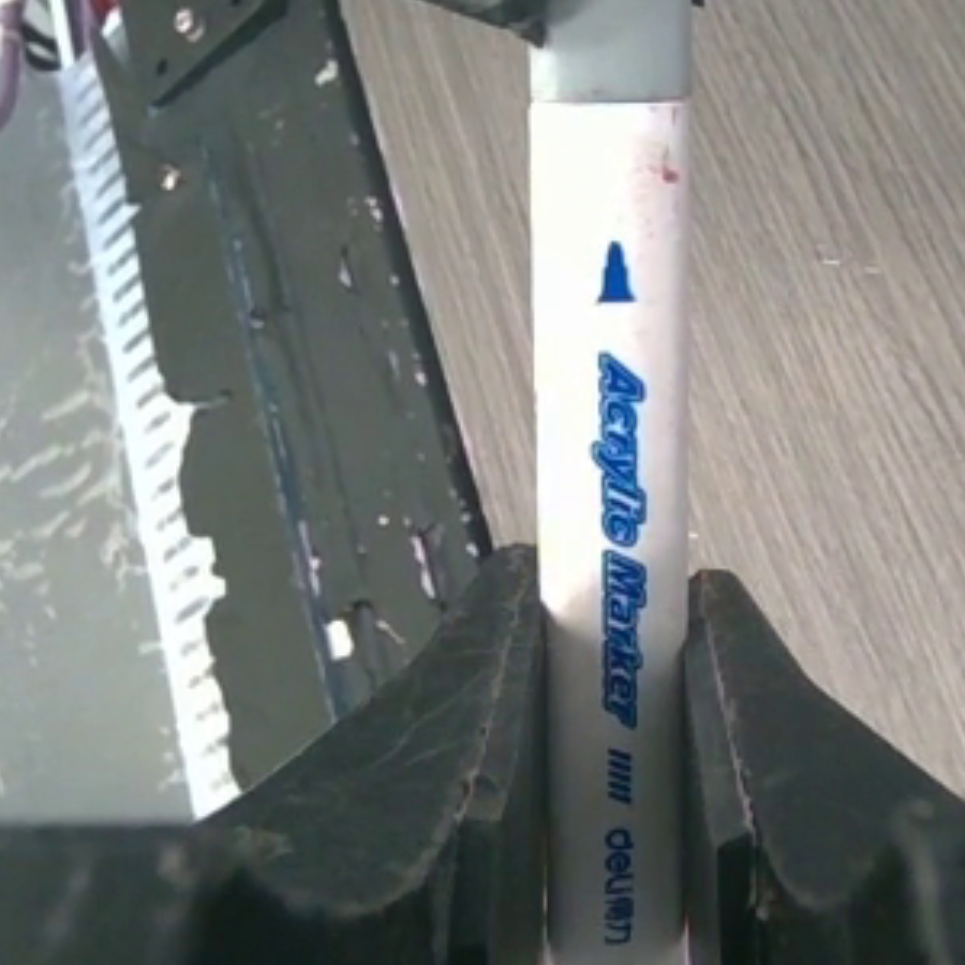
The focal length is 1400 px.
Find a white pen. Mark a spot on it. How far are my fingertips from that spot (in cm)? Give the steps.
Where the fingertips would meet: at (618, 598), depth ≈ 14.9 cm
White pen: at (609, 65), depth ≈ 10.7 cm
Ahead = object depth - fingertip depth = 10.7 - 14.9 = -4.2 cm
Right of the fingertips ≈ 0.0 cm
Down from the fingertips ≈ -4.6 cm
Straight-line distance = sqrt(ahead^2 + right^2 + down^2) = sqrt((-4.2)^2 + 0.0^2 + (-4.6)^2) = 6.2 cm
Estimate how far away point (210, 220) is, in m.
0.457
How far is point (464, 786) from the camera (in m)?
0.086
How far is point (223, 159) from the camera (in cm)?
46.2
